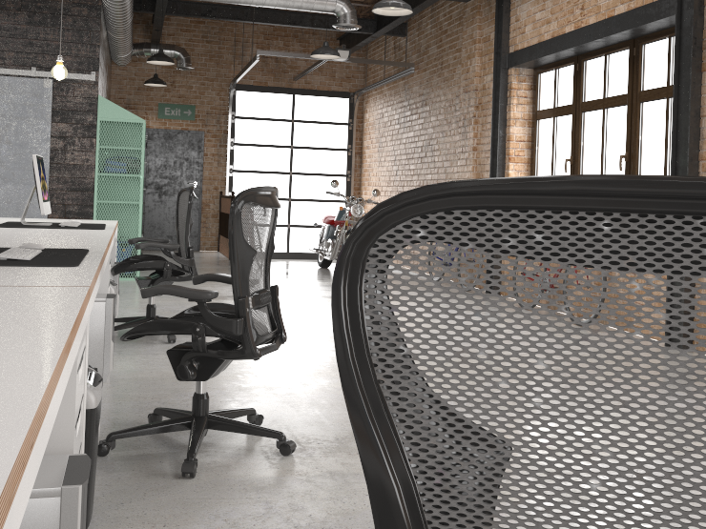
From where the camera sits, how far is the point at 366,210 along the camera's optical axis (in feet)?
49.3

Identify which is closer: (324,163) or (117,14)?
(117,14)

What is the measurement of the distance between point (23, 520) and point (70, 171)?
327 inches

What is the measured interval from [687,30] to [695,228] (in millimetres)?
6104

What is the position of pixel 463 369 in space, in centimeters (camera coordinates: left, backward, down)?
(-10, -80, 10)

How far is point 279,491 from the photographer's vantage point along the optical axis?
3089mm

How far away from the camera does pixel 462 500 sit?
791 millimetres

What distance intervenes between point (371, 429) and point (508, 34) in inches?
358

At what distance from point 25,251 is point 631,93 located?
5708 mm

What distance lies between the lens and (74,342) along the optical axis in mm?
1854

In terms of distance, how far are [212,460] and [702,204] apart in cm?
293

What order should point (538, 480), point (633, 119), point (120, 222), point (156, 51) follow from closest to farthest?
point (538, 480), point (633, 119), point (120, 222), point (156, 51)

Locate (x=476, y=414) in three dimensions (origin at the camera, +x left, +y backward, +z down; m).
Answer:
(-0.11, -0.79, 0.14)

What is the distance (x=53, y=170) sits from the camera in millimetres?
9455

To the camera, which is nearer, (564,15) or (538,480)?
(538,480)

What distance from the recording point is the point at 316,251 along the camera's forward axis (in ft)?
42.1

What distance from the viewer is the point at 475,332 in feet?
2.62

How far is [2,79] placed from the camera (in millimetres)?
9213

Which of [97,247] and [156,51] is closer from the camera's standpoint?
[97,247]

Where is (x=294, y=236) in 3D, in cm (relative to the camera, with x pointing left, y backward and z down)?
(106, -1533, -51)

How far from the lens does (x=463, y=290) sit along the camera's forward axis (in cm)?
80

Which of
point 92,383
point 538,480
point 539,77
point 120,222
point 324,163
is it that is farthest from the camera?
point 324,163

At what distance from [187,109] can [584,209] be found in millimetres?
14450
